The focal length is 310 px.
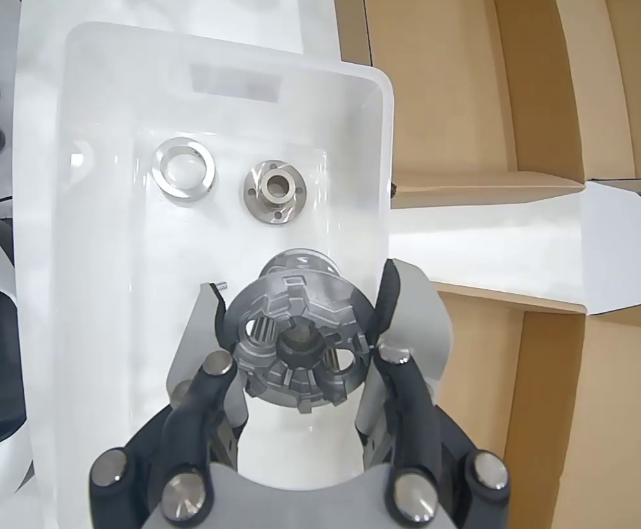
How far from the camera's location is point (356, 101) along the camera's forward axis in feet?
0.731

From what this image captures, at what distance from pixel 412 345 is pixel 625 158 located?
1.632 ft

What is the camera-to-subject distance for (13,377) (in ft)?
1.611

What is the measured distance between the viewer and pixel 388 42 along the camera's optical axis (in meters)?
0.321

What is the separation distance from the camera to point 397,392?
0.247 ft

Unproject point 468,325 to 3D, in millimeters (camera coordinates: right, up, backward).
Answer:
(159, -68, -335)

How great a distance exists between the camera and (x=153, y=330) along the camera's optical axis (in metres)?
0.257

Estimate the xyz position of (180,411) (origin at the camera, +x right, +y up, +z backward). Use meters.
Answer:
(-0.034, -0.036, -0.073)

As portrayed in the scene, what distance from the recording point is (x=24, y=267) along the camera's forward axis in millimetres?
229

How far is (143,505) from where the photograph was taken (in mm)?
60

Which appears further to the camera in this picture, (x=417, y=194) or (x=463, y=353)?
(x=463, y=353)

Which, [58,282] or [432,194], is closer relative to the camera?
[58,282]

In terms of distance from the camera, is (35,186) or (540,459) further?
(540,459)

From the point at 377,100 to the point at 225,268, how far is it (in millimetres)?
183

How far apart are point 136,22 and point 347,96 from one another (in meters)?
0.216

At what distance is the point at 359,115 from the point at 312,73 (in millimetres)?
46

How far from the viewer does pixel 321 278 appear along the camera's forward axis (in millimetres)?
111

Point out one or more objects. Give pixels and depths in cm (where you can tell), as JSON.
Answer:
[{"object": "grey cylindrical gear carrier", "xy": [300, 343], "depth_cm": 11.5}, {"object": "flanged hub", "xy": [276, 187], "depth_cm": 28.2}, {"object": "clear plastic tray", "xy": [216, 46]}, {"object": "metal ring", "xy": [184, 166]}]
